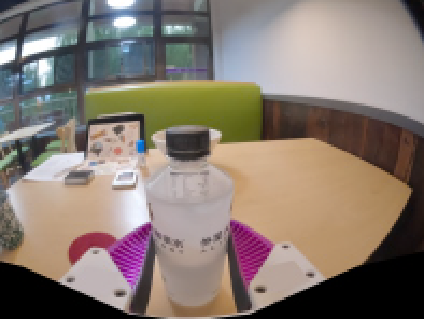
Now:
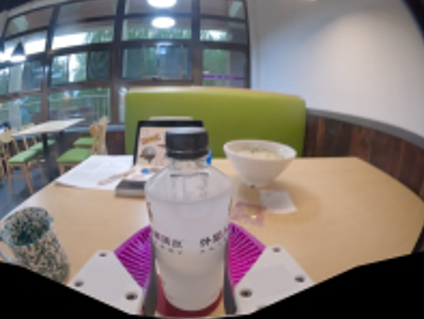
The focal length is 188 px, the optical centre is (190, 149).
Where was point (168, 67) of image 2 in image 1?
[132, 65]
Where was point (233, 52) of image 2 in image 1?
[196, 45]
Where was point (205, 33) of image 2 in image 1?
[167, 29]
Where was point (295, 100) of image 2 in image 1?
[251, 87]
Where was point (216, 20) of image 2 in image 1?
[179, 15]
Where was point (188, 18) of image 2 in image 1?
[150, 15]
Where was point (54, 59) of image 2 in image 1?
[24, 66]
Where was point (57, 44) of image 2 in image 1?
[26, 51]
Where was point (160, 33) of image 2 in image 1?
[123, 32]
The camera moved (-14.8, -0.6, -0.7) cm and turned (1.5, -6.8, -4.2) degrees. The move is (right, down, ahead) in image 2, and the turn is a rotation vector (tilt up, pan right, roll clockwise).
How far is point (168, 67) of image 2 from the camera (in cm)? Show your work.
Same point in image 1: (132, 65)
Lens distortion: too large to triangulate
Depth by eye: about 273.2 cm
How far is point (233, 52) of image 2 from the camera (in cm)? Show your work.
Same point in image 1: (196, 45)
Lens distortion: too large to triangulate
Depth by eye: about 271.2 cm
